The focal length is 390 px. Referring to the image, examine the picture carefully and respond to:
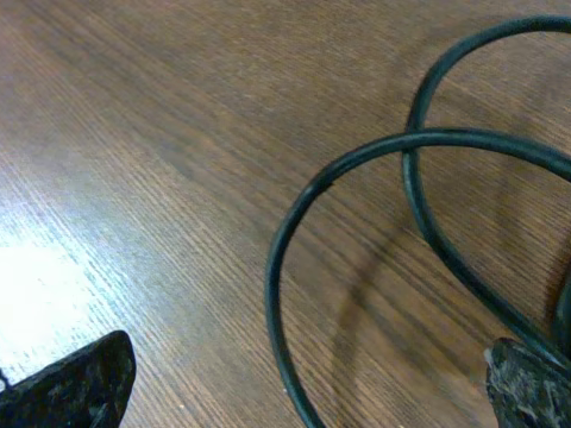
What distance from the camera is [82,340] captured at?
171mm

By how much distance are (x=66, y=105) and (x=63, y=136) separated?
0.065ft

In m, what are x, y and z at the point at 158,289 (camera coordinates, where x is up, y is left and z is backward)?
(-0.032, 0.054, -0.169)

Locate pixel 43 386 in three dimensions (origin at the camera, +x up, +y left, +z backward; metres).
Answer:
(-0.029, 0.041, -0.068)

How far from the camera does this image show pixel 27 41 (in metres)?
0.24

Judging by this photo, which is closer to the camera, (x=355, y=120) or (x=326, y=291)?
(x=326, y=291)

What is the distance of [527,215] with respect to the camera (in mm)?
140

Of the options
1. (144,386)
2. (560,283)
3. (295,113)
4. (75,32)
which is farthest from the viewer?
(75,32)

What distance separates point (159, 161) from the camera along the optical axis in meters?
0.19

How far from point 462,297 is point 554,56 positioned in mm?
114

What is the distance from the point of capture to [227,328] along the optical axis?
15.6 centimetres

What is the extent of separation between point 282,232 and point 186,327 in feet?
0.18

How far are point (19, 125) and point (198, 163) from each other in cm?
11.5

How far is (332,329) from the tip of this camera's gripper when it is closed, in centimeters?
5.3

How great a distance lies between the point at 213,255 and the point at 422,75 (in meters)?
0.12

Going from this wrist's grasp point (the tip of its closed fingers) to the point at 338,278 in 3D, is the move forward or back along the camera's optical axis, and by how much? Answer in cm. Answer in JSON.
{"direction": "forward", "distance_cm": 5.7}

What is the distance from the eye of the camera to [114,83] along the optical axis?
215 mm

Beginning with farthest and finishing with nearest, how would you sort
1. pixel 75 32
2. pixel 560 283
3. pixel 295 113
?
pixel 75 32
pixel 295 113
pixel 560 283

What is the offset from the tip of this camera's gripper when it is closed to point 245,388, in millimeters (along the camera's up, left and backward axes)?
(-31, 22, -53)

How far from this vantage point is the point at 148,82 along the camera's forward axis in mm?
209

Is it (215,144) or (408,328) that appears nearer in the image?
(408,328)

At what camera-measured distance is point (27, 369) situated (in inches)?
6.82

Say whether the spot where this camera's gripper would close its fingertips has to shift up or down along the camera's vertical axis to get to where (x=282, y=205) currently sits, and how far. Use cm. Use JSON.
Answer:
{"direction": "up", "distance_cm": 3.8}

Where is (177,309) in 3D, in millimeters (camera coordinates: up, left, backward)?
(-40, 44, -164)

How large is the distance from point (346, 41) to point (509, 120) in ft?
0.28

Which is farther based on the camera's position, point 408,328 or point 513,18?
point 513,18

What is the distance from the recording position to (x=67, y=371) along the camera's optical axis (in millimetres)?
74
